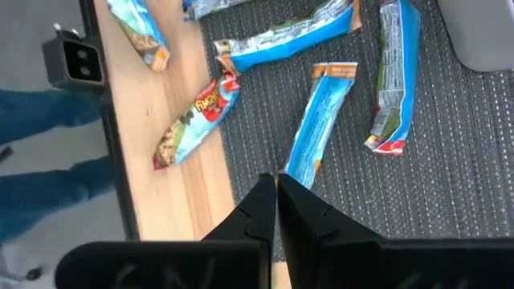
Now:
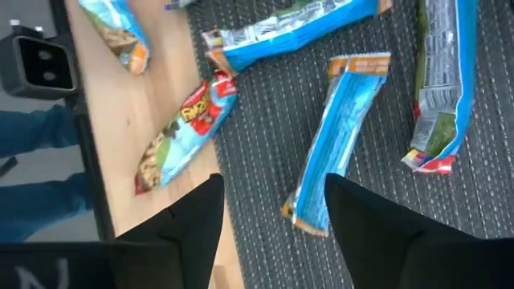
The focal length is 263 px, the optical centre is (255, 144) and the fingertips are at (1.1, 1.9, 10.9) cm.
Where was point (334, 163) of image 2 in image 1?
[314, 145]
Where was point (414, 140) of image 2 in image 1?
[373, 128]
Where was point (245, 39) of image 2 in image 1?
[248, 48]
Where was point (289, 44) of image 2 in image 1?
[282, 52]
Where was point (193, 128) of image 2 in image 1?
[204, 116]
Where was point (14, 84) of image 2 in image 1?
[57, 78]
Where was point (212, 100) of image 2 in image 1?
[220, 95]
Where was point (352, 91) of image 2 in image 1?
[328, 91]
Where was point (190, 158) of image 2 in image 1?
[201, 141]
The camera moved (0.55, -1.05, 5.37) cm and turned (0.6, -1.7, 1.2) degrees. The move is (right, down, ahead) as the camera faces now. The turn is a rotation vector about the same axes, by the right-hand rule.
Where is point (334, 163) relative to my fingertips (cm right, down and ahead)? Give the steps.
Same point in image 1: (314, 145)
Lens distortion: small
Without the rotation = (314, 145) rotated by (-0.6, 1.7, -1.2) degrees = (322, 146)
Disparity in y = 146 - 163 = -17 px
Pixels from centre = 146 - 144 = 2 px
Depth = (focal length * move down - pixels from centre * move ahead) / disparity = (263 * (-1.05) - 2 * 5.37) / (-17) = (-276.15 - 10.74) / (-17) = -286.89 / (-17) = 16.9 cm
Right of the camera = (x - centre x) * depth / focal length = (334 - 255) * 16.9 / 263 = 5.1 cm
Down from the camera = (y - centre y) * depth / focal length = (163 - 144) * 16.9 / 263 = 1.2 cm
From the fingertips = (right, down, depth) - fingertips = (5.1, 1.2, 16.9) - (1.1, 1.9, 10.9) = (4.0, -0.7, 6.0) cm
Would the fingertips close on that exact spot? no
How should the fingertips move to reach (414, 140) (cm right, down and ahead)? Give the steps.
Same point in image 1: (373, 128)
Lens distortion: small
Without the rotation = (373, 128) rotated by (-0.6, 1.7, -1.2) degrees = (382, 128)
Disparity in x = 382 - 414 = -32 px
Pixels from centre = 382 - 255 = 127 px
Depth = (focal length * move right - pixels from centre * move ahead) / disparity = (263 * 0.55 - 127 * 5.37) / (-32) = (144.65 - 681.99) / (-32) = -537.34 / (-32) = 16.8 cm
Right of the camera = (x - centre x) * depth / focal length = (414 - 255) * 16.8 / 263 = 10.2 cm
Down from the camera = (y - centre y) * depth / focal length = (140 - 144) * 16.8 / 263 = -0.3 cm
From the fingertips = (right, down, depth) - fingertips = (10.2, -0.3, 16.8) - (1.1, 1.9, 10.9) = (9.1, -2.2, 5.9) cm
Would the fingertips close on that exact spot? no
